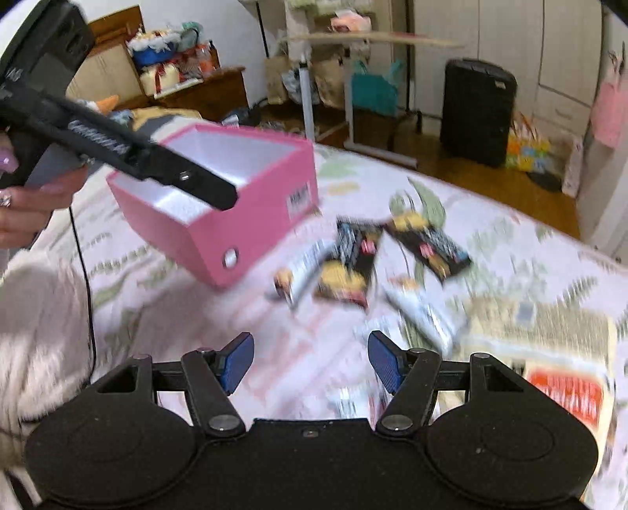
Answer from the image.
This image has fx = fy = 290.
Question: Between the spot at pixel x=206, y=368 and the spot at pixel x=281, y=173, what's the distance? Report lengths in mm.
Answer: About 299mm.

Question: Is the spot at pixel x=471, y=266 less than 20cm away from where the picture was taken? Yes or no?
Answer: No.

